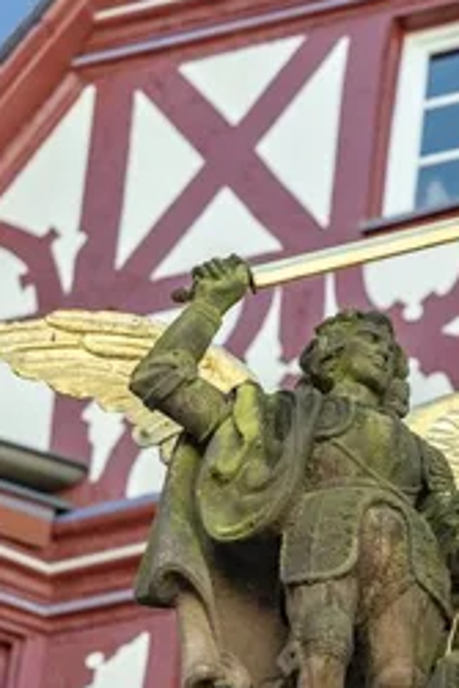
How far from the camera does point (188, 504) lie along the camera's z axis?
1023cm

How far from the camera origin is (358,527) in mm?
10099

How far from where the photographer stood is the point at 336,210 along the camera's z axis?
17.5 metres

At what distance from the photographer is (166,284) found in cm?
1750

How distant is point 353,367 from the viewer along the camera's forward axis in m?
10.6

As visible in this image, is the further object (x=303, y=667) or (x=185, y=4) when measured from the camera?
(x=185, y=4)

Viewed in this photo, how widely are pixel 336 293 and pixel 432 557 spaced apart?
686 centimetres

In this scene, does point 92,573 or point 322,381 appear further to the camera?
point 92,573

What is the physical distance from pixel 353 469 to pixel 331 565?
15.4 inches

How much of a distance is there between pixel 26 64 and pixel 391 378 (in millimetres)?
8040

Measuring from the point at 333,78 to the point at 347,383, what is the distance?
756 cm

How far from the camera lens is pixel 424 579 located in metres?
10.1

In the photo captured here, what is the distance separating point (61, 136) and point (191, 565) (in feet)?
27.5

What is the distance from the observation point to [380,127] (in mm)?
17771

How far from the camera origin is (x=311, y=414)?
1041 centimetres

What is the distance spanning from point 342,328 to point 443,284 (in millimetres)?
6180

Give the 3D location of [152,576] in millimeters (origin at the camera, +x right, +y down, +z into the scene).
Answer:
(-166, 501, 10103)

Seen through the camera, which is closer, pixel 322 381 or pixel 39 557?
pixel 322 381

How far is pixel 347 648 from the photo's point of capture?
9.90 meters

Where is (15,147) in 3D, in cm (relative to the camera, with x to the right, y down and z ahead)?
(-84, -77, 1837)

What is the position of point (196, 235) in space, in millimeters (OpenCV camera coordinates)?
(-124, -409, 17677)
